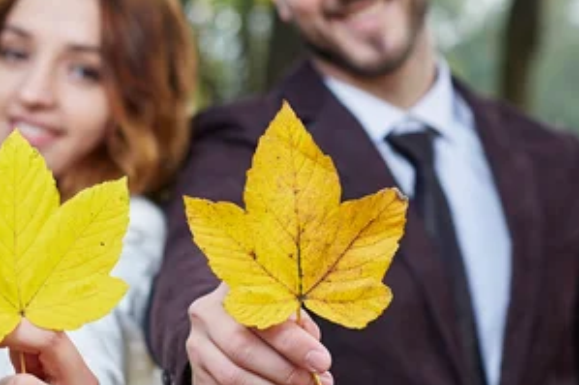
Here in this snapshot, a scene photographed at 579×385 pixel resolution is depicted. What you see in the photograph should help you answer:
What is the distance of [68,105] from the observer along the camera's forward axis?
194 centimetres

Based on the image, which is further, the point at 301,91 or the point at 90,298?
the point at 301,91

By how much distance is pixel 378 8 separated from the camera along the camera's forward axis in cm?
202

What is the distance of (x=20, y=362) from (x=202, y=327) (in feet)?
0.56

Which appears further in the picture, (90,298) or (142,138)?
(142,138)

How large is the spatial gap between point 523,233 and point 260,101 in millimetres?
514

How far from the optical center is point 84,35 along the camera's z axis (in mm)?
1985

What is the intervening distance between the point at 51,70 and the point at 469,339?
2.72 feet

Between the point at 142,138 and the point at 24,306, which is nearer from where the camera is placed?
the point at 24,306

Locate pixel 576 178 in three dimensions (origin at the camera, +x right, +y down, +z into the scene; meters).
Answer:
(0.56, -0.03, 2.19)

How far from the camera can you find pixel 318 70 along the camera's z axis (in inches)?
82.4

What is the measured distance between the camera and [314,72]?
2082 millimetres

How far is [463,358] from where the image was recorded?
1.82 meters

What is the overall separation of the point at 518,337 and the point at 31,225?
3.66ft

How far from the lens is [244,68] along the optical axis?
9912 millimetres

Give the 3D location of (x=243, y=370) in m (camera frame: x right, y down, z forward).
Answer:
(-0.04, 0.16, 1.05)

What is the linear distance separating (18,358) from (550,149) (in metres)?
1.37

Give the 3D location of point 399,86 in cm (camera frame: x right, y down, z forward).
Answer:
(20, -20, 210)

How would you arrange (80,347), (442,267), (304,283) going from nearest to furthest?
1. (304,283)
2. (80,347)
3. (442,267)

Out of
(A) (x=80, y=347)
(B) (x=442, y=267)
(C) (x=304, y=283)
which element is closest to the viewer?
(C) (x=304, y=283)

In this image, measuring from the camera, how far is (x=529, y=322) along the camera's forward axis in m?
1.90

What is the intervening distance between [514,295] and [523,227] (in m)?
0.13

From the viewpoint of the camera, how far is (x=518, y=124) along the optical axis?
2210mm
